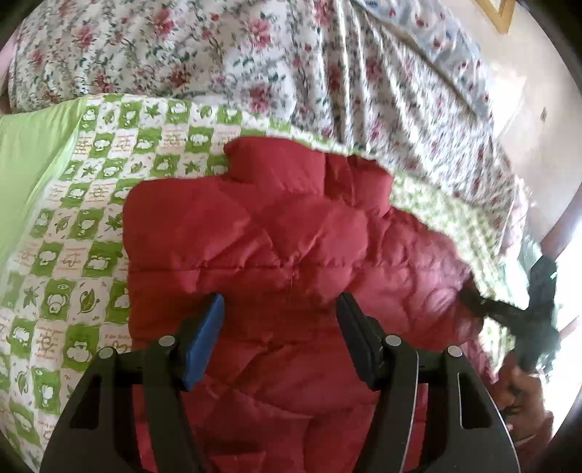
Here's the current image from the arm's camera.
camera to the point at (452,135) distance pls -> 42.2 cm.
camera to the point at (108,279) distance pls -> 16.9 cm.
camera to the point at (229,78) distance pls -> 26.2 cm.
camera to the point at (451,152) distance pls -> 45.8 cm.
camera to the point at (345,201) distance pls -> 29.7 cm.
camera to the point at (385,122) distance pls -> 37.1 cm.
